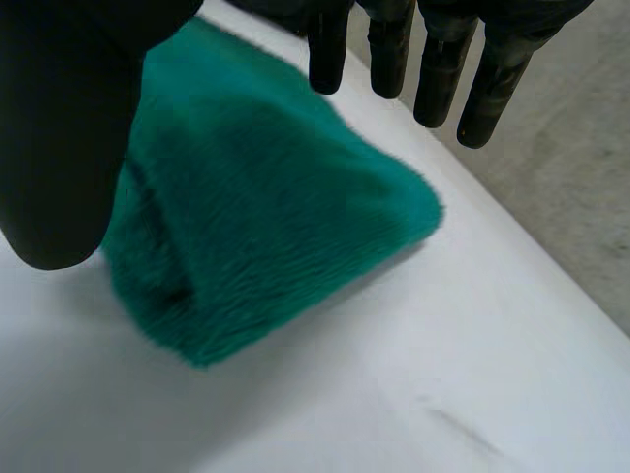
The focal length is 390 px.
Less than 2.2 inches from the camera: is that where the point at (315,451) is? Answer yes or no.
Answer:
No
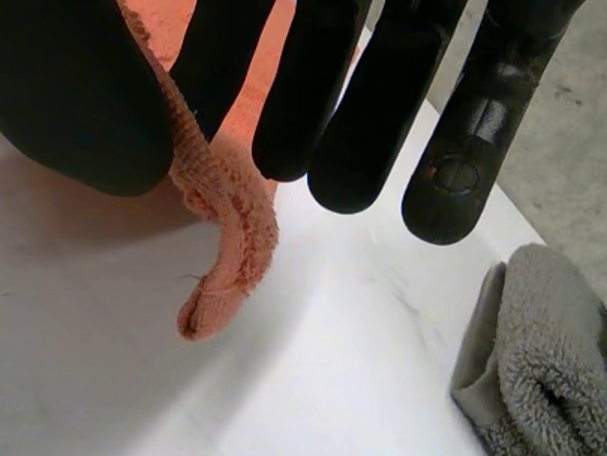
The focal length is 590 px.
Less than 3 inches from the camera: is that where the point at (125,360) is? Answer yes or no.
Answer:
No
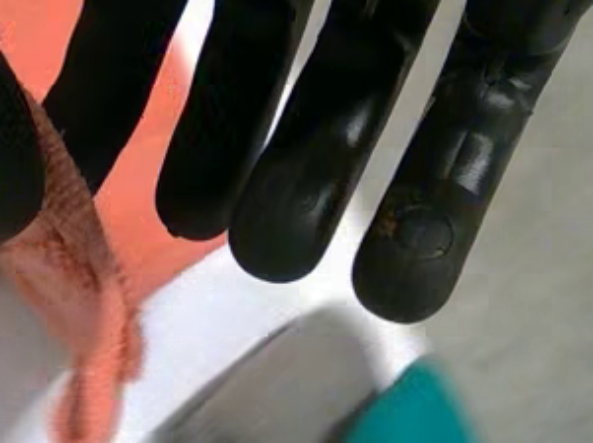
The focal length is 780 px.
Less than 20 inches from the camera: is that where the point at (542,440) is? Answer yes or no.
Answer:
No
